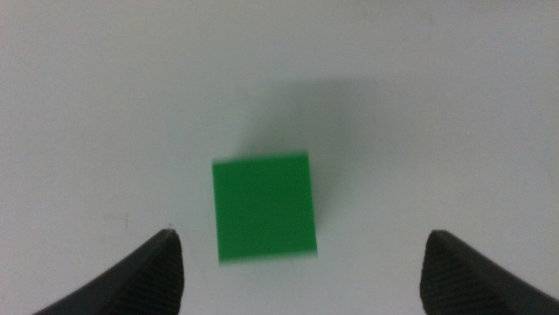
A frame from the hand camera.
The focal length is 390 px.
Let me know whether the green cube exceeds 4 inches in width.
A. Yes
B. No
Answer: B. No
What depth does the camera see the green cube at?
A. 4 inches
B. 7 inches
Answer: B. 7 inches
